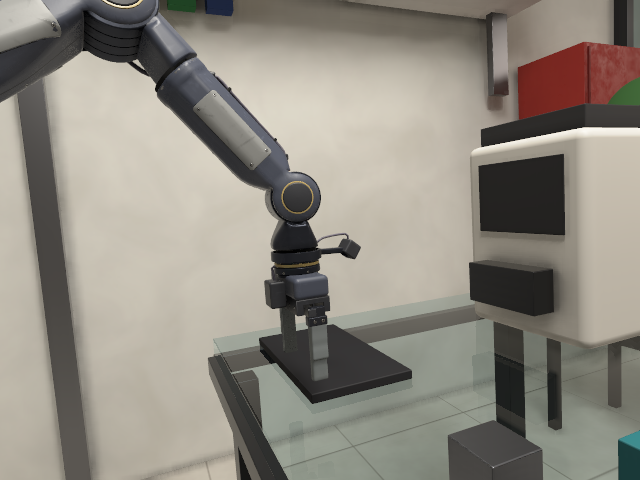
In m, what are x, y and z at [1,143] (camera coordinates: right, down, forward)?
(-1.102, -0.334, 1.472)

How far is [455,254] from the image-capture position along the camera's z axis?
225.0 cm

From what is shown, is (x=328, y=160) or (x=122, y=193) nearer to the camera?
(x=122, y=193)

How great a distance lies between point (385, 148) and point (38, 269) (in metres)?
1.529

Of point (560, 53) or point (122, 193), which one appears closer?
point (122, 193)

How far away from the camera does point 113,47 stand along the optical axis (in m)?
0.507

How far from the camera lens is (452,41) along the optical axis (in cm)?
216.4

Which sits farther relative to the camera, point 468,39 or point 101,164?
point 468,39

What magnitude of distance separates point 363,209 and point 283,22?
35.05 inches

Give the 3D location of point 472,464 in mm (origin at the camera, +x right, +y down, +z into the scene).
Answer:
(139, 204, 388)

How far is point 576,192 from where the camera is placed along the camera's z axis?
711mm

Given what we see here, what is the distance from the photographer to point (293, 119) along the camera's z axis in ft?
6.128

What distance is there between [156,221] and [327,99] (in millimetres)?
914

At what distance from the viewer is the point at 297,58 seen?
6.098 ft

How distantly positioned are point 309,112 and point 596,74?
1370 millimetres

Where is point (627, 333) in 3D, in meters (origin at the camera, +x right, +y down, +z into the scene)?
(0.545, 0.166, 0.755)

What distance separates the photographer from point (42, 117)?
146.3cm

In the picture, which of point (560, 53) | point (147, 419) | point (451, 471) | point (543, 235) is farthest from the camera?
point (560, 53)

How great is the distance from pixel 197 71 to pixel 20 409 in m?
1.610

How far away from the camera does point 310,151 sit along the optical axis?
6.255 ft

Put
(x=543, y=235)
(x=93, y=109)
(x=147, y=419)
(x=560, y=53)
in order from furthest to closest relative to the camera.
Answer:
(x=560, y=53) → (x=147, y=419) → (x=93, y=109) → (x=543, y=235)

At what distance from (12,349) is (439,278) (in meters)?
1.867

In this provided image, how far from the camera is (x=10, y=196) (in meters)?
1.491
